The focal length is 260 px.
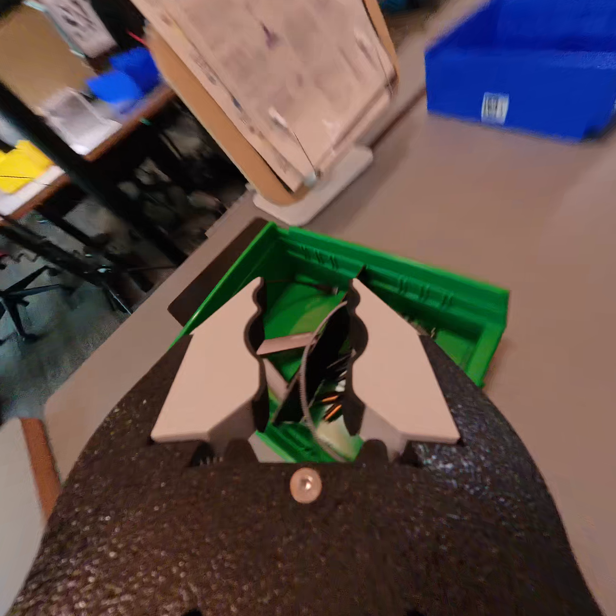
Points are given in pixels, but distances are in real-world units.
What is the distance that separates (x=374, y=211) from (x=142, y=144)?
1.514 m

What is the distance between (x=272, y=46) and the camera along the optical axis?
12.63 inches

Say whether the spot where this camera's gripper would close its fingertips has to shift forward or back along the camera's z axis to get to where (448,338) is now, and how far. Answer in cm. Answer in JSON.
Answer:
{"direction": "forward", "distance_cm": 15.6}

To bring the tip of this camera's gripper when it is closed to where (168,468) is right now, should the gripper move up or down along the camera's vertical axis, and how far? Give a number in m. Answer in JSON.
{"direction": "down", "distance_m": 0.049}

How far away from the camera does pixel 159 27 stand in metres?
0.264

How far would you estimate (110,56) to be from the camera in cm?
174.5

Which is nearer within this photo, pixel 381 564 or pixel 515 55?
pixel 381 564

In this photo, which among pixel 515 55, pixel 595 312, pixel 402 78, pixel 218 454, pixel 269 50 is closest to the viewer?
pixel 218 454

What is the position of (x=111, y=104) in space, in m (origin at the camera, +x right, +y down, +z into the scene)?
(-1.022, -1.055, 1.342)

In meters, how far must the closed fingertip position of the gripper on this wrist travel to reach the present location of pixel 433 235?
0.312

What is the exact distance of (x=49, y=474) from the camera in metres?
0.385

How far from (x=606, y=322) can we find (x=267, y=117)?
17.74 inches

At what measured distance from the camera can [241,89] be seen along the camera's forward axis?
312mm

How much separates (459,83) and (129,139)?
1.490m

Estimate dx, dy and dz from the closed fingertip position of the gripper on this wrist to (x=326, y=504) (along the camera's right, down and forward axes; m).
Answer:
(0.003, 0.051, -0.105)

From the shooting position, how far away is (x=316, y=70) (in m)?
0.354

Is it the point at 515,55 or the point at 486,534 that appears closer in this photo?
the point at 486,534

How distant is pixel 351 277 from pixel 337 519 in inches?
11.83

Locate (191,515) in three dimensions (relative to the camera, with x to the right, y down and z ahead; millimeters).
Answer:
(-21, 37, 46)

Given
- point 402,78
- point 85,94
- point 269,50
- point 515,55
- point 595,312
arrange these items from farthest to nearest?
point 85,94
point 402,78
point 515,55
point 269,50
point 595,312

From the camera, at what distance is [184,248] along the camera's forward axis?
172.6 cm

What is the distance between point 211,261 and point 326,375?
33.2 centimetres

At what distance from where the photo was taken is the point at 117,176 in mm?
1403

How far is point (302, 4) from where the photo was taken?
0.331 m

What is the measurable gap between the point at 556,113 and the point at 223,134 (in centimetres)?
47.0

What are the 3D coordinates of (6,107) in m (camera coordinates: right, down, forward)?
(-0.495, -0.329, 0.424)

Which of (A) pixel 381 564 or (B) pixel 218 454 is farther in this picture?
(B) pixel 218 454
